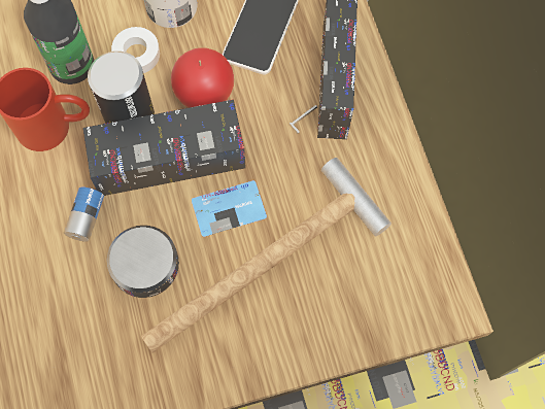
Any idea how far the spot at pixel (x=91, y=61) is from the card at (x=229, y=208)? Tell me briefly.
Answer:
About 278 millimetres, straight-line.
Please tell me the depth of the can at (x=142, y=261) as seen from the camera. Answer in a sentence.
Answer:
It's 1002 millimetres away.
Distance of the card at (x=229, y=208) from the lens? Answer in a sentence.
Answer:
It's about 1062 millimetres away.
Along the viewing direction, how far away is the battery at (x=83, y=214)? Answer in a sentence.
Answer:
It's about 1024 millimetres away.
How far would I have to move to get from the battery at (x=83, y=214) to the can at (x=142, y=261) in a straight line? Tell me briefly.
Answer:
approx 97 millimetres
